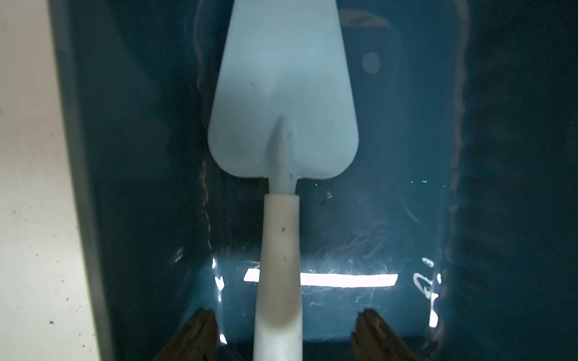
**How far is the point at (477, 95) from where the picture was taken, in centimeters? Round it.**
12

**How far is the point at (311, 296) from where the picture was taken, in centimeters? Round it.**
14

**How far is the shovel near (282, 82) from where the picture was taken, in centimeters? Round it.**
12

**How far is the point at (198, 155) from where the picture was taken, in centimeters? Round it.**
13

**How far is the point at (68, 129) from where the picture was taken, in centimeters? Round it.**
6

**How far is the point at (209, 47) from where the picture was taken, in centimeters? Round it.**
12

